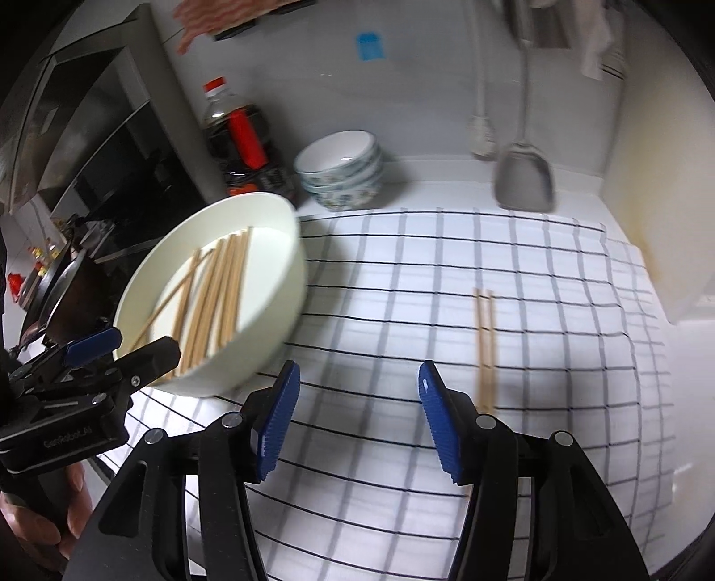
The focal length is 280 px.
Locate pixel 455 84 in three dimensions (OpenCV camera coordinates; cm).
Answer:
(13.6, -31.3, 28.0)

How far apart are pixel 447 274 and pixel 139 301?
436 millimetres

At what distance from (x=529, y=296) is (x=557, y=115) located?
0.305 meters

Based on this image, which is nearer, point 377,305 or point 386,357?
point 386,357

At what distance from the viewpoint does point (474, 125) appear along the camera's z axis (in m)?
0.319

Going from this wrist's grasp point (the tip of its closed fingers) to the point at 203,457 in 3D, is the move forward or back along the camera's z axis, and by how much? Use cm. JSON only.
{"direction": "back", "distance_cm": 7.2}

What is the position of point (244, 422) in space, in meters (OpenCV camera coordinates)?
(-0.036, 0.037, 0.075)

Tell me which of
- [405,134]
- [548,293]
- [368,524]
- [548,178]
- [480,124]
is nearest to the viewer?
[368,524]

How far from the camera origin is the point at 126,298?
29.6cm

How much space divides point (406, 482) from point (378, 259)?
0.246 m

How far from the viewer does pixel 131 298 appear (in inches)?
12.04

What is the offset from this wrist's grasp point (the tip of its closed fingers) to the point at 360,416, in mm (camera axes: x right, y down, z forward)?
(0, 62, 102)

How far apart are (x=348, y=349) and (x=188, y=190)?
42.7cm

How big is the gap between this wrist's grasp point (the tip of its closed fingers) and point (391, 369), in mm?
127

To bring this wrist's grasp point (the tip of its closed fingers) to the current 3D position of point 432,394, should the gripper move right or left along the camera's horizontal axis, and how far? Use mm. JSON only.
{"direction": "right", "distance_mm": 27}

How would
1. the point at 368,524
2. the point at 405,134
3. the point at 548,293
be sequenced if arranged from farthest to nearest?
the point at 405,134 > the point at 548,293 > the point at 368,524

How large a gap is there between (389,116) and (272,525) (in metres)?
0.529

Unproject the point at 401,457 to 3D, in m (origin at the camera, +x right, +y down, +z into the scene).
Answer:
(0.035, 0.127, 0.202)

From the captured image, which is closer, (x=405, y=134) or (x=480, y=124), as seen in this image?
(x=480, y=124)

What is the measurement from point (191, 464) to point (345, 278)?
0.279m

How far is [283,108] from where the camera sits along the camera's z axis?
353 mm

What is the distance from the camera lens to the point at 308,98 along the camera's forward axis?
0.337m

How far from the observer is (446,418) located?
3.18 inches

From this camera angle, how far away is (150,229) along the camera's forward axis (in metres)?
0.506

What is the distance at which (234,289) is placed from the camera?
32.2 centimetres

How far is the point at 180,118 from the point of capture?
324mm

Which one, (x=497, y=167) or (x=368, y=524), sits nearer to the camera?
(x=368, y=524)
